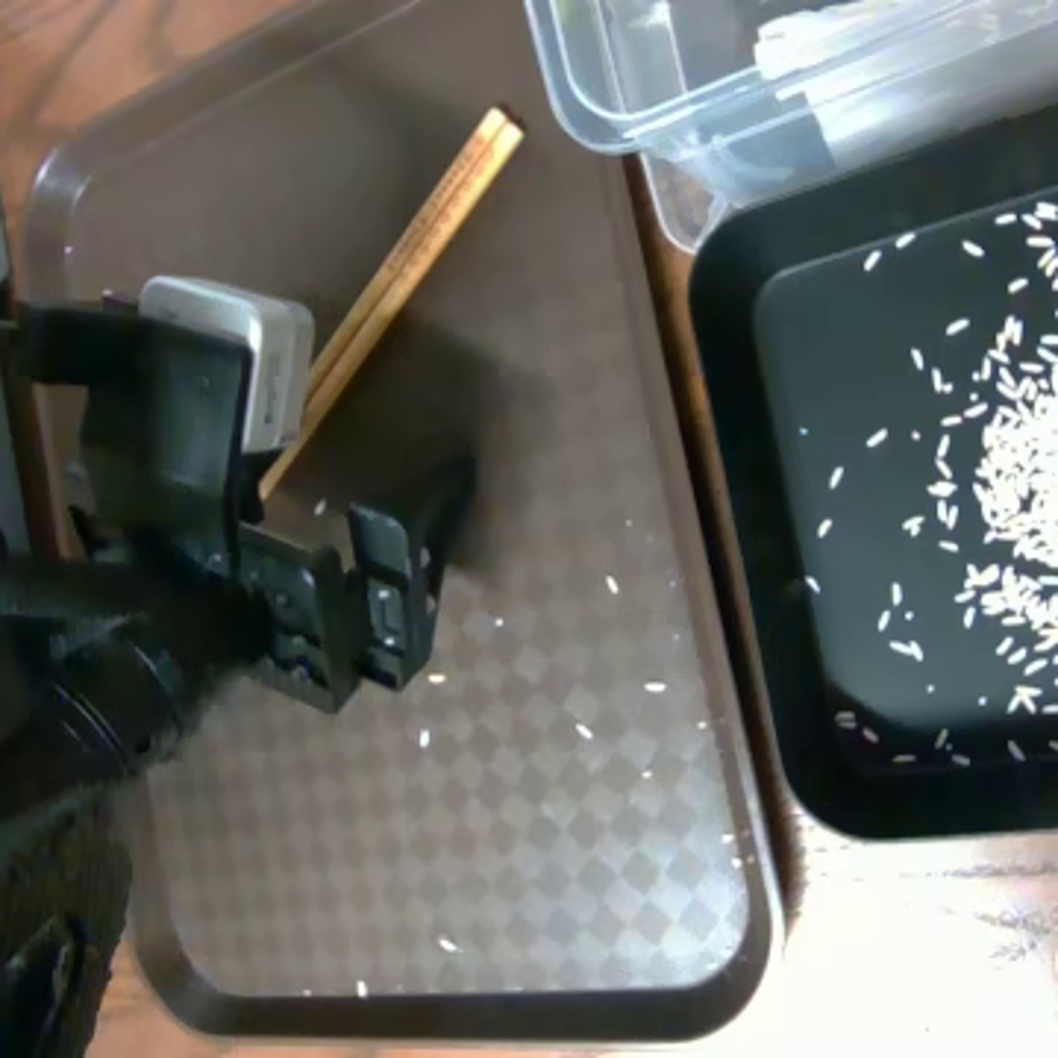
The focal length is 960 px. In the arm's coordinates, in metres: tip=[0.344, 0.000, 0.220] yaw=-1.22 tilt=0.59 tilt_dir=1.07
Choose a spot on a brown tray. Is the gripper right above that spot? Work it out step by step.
Brown tray: at (512, 871)
Where the gripper would land: (879, 639)
Gap right in the image: about -0.132 m
Gap up in the image: about -0.094 m
Image right, in the arm's axes = (cos(yaw), sin(yaw)) = (cos(-1.22), sin(-1.22)) = (0.344, -0.939)
Image up, in the arm's axes = (-sin(yaw), cos(yaw)) = (0.939, 0.344)
Move = gap right * image right + gap up * image up = -0.132 * (0.344, -0.939) + (-0.094) * (0.939, 0.344) = (-0.134, 0.092) m
New position = tip + move = (0.344, 0.000) + (-0.134, 0.092) = (0.210, 0.092) m
Length of the move = sqrt((-0.134)^2 + 0.092^2) = 0.163 m
Lined up (within 0.02 m)? 0.163 >= 0.02, so no
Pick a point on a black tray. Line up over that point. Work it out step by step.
Black tray: at (780, 310)
Where the gripper would land: (879, 639)
Gap right in the image: about -0.033 m
Gap up in the image: about 0.109 m
Image right, in the arm's axes = (cos(yaw), sin(yaw)) = (cos(-1.22), sin(-1.22)) = (0.344, -0.939)
Image up, in the arm's axes = (-sin(yaw), cos(yaw)) = (0.939, 0.344)
Move = gap right * image right + gap up * image up = -0.033 * (0.344, -0.939) + 0.109 * (0.939, 0.344) = (0.091, 0.068) m
New position = tip + move = (0.344, 0.000) + (0.091, 0.068) = (0.435, 0.068) m
Length of the move = sqrt(0.091^2 + 0.068^2) = 0.114 m
Lined up already (within 0.02 m)? 0.114 >= 0.02, so no
